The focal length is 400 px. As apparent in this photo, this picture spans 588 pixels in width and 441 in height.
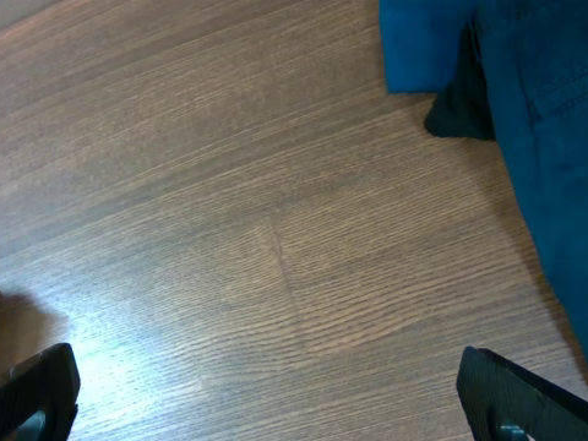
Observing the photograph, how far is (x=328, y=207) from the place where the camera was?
277 mm

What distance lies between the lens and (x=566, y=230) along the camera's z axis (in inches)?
9.07

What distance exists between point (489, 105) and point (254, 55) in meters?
0.178

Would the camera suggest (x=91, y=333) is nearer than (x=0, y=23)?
Yes

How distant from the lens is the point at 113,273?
0.292m

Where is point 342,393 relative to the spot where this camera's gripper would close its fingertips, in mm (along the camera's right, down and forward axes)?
(34, 73, 153)

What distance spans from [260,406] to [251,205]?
134 millimetres

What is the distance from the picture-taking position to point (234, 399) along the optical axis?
0.843 ft

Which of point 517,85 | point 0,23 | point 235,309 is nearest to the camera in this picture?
point 517,85

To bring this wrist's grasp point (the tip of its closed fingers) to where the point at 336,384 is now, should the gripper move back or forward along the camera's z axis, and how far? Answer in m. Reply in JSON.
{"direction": "forward", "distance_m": 0.155}

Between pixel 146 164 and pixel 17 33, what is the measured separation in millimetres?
211

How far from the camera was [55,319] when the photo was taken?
0.957 feet

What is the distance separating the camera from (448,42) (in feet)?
0.909

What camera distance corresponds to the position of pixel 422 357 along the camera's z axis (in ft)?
0.804

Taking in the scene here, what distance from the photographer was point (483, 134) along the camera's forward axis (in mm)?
256

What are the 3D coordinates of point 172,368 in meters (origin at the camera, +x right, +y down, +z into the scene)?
(-0.084, 0.101, 0.268)

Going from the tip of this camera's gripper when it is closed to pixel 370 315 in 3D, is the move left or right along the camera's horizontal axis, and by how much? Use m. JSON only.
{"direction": "right", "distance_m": 0.053}

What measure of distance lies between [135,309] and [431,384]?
20.5 cm

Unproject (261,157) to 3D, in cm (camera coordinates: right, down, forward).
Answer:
(-2.4, -4.7, 29.4)

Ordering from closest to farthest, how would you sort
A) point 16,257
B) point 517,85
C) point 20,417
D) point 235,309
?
point 20,417
point 517,85
point 235,309
point 16,257

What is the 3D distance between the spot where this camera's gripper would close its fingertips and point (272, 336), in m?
0.173

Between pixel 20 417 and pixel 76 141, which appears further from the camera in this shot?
pixel 76 141

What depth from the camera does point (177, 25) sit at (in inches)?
13.25

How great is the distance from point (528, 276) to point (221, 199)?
0.681 feet

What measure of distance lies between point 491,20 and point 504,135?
7.1 centimetres

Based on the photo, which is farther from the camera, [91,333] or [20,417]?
[91,333]

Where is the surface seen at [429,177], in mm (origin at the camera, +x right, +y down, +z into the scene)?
(90, -29, 270)
